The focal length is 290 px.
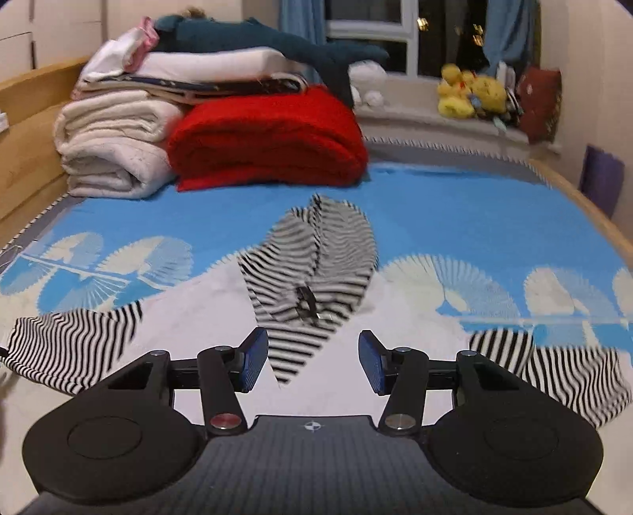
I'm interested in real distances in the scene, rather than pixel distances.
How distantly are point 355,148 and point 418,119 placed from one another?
20.58 inches

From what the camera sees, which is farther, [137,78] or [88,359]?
[137,78]

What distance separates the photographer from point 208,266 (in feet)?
1.751

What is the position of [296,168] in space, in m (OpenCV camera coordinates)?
(-0.054, -0.264, 0.758)

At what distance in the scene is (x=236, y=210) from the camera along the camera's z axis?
69.8 cm

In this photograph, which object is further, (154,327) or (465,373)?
(154,327)

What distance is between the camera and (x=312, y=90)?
76.2 centimetres

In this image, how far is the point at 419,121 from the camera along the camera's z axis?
1035 mm

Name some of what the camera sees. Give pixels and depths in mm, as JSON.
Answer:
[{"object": "bed", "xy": [455, 213], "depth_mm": 668}]

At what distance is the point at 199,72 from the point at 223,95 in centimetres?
10.7

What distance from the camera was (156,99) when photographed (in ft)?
2.273

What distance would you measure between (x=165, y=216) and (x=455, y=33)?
1.943 m

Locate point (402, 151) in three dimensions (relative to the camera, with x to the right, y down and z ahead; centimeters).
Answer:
(31.9, -43.3, 101.0)

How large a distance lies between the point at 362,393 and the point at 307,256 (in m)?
0.259

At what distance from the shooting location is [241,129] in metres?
0.666

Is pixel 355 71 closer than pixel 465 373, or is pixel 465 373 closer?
pixel 465 373

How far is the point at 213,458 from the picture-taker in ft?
0.147

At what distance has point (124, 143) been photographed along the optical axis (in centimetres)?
70.3
